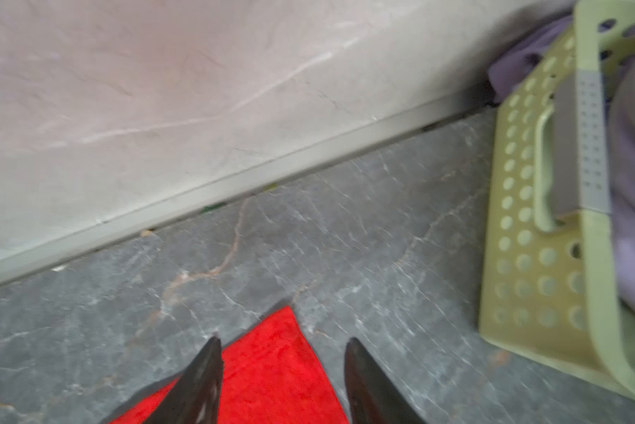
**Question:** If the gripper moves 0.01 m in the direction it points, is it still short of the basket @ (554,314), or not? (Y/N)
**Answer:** Y

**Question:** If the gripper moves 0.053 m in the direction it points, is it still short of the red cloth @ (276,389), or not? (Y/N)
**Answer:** N

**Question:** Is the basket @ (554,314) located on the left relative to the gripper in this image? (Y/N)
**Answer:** N

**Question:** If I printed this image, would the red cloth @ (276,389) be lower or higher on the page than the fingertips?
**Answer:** Lower

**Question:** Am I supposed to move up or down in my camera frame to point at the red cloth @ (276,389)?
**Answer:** Down

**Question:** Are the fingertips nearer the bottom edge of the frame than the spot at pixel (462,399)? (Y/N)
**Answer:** N

